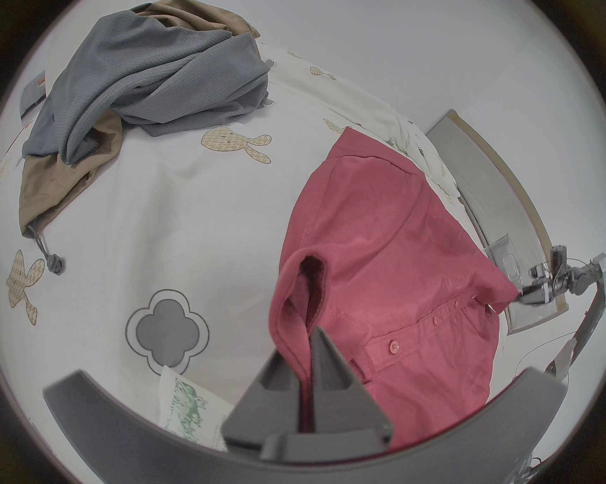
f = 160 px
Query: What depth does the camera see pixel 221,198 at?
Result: Close to 0.117 meters.
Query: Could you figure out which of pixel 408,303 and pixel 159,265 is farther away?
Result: That would be pixel 408,303.
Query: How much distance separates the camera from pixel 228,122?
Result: The camera is 0.162 meters from pixel 228,122.
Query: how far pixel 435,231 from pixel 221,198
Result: 0.262 meters
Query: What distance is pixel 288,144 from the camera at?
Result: Somewhere near 0.192 meters.
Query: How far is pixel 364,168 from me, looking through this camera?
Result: The depth is 0.155 meters.
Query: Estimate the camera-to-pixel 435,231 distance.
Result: Approximately 0.190 meters.
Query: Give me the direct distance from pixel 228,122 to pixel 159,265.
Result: Looks like 0.184 meters.
